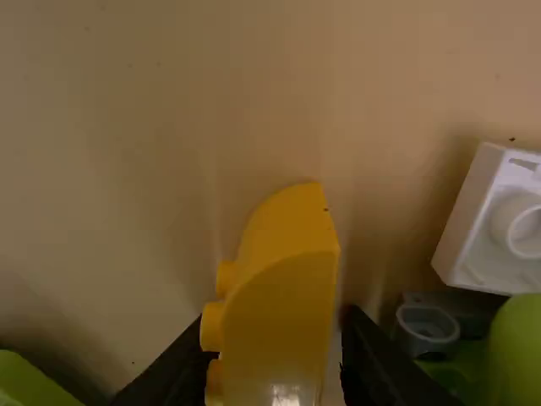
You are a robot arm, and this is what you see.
| distance from camera to the spot at pixel x=217, y=150 (m) | 0.08 |
| est. distance the curved yellow block at x=279, y=313 to the white block at x=499, y=220 (m) | 0.05 |
| the curved yellow block at x=279, y=313 depth (m) | 0.06 |
| farther target (the spot at pixel x=278, y=19, the spot at pixel x=98, y=288) | spot at pixel x=98, y=288 |
| the white block at x=499, y=220 depth from viewpoint (m) | 0.07 |
| range to the spot at pixel x=180, y=28 (m) | 0.07 |
